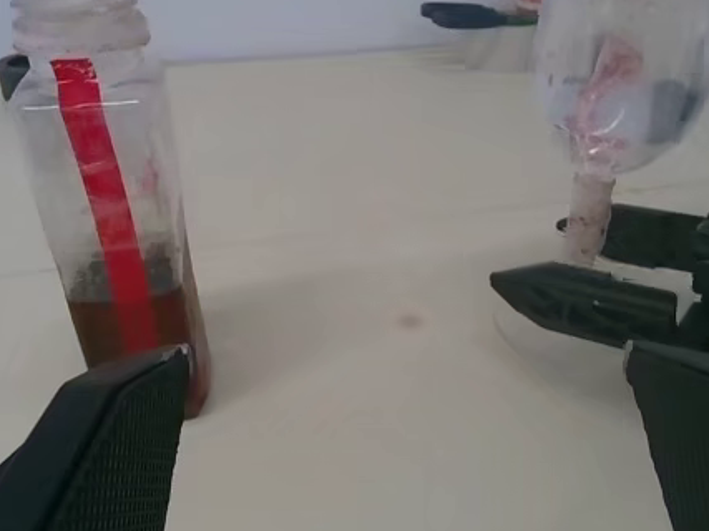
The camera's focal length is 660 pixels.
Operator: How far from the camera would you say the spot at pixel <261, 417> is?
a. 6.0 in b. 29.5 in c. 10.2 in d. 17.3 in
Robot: c
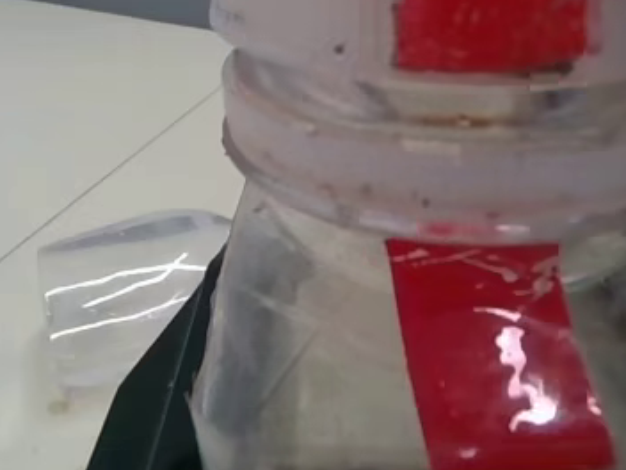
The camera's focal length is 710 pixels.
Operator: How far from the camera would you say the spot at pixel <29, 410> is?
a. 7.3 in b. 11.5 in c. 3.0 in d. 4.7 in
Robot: b
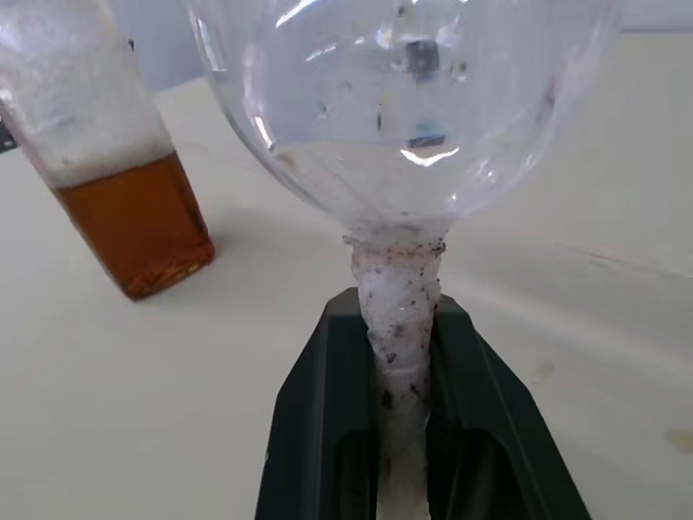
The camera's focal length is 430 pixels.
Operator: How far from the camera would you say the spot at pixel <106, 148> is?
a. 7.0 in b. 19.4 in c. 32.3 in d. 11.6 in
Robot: a
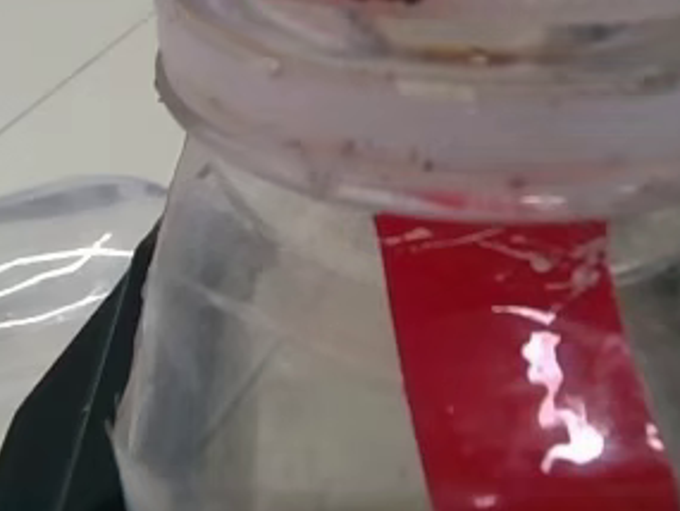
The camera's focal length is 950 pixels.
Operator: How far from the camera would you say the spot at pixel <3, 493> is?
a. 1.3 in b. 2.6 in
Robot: b
